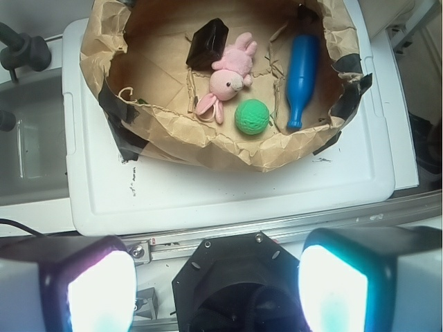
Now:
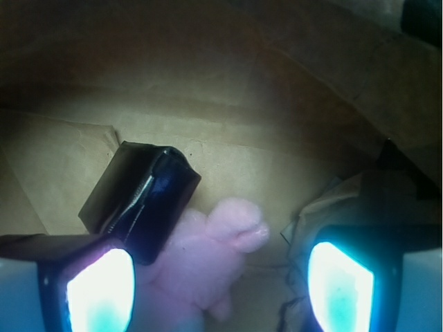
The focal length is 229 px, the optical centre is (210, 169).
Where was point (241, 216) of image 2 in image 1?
[245, 39]
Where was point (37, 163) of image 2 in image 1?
[159, 54]
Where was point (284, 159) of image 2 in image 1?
[259, 26]
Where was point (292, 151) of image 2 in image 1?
[262, 22]
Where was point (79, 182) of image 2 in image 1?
[179, 56]
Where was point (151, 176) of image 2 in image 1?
[213, 28]
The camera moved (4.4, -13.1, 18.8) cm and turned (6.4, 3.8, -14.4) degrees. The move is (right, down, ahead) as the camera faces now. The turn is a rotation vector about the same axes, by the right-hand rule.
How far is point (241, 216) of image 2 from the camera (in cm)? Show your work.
In image 1: (245, 39)
Lens distortion: small
With the camera's turn undone = (245, 39) rotated by (-6.4, -3.8, 14.4) degrees = (254, 82)
Disparity in y = 82 - 216 = -134 px
Pixels from centre = 82 - 169 = -87 px
Depth = (focal length * move down - pixels from centre * move ahead) / disparity = (229 * (-13.1) - (-87) * 18.8) / (-134) = (-2999.9 - (-1635.6)) / (-134) = -1364.3 / (-134) = 10.2 cm
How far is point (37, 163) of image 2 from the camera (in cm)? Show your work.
In image 1: (159, 54)
Lens distortion: too large to triangulate
Estimated depth ~ 12.2 cm
